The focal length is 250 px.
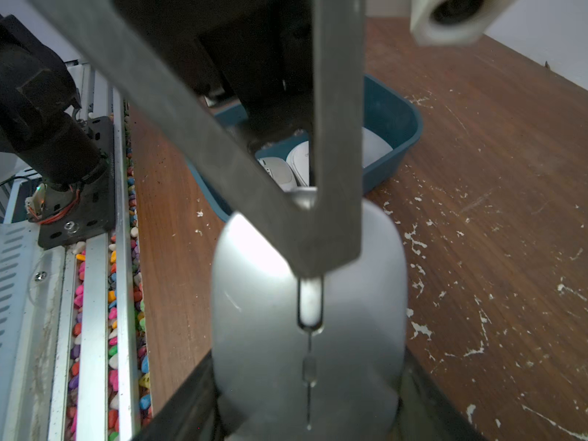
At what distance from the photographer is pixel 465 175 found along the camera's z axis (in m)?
0.308

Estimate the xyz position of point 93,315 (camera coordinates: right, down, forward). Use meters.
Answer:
(-0.188, 0.083, 0.239)

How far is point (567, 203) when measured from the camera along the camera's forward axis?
11.05 inches

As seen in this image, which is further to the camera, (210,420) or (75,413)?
(75,413)

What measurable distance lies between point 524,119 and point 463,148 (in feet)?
0.419

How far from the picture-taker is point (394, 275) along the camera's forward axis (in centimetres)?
6.6

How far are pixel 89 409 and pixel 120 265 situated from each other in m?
0.115

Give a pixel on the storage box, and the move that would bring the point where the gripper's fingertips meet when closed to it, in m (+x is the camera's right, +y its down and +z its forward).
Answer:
(396, 118), offset (0.119, -0.162, 0.193)

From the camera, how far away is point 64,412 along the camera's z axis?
0.203m

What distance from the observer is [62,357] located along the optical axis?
22.3cm

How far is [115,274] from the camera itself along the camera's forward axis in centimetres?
26.3

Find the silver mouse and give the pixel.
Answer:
(308,305)

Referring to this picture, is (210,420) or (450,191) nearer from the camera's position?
(210,420)

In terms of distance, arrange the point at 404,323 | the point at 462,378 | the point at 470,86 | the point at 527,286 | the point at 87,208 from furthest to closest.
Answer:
the point at 470,86 > the point at 87,208 > the point at 527,286 > the point at 462,378 > the point at 404,323

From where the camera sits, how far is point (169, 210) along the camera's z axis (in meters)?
0.299

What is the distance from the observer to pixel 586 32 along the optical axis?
1.266 ft

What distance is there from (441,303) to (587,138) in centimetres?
34.8

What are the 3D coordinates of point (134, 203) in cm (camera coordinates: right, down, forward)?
(-20.0, -2.0, 31.7)

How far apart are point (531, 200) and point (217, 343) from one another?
1.235ft
